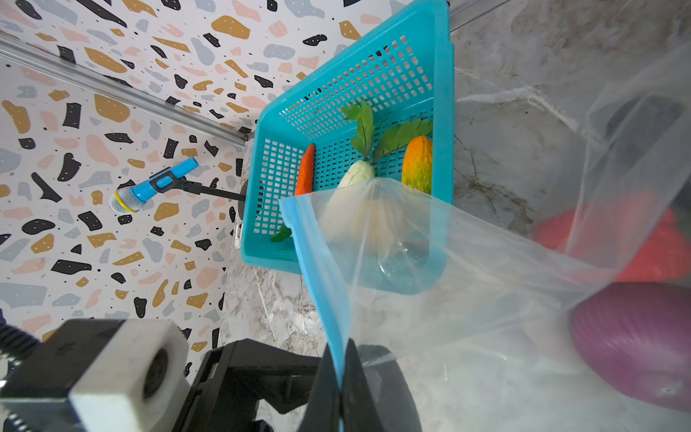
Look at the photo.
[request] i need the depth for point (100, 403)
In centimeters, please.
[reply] Approx. 8.2 cm
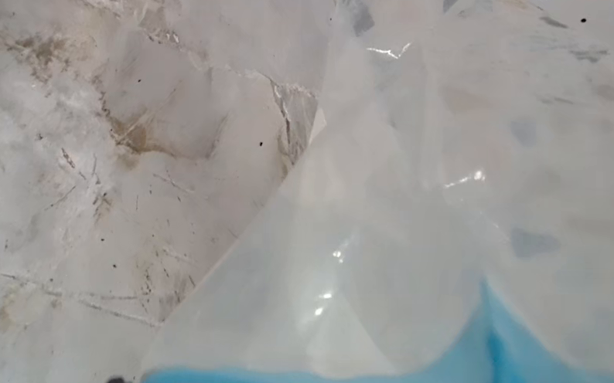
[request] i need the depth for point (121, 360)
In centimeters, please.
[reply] Approx. 22.1 cm
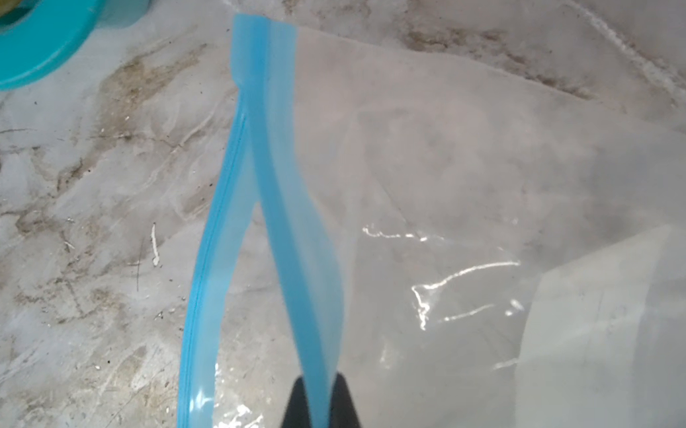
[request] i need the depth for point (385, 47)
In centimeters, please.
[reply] Approx. 19.9 cm
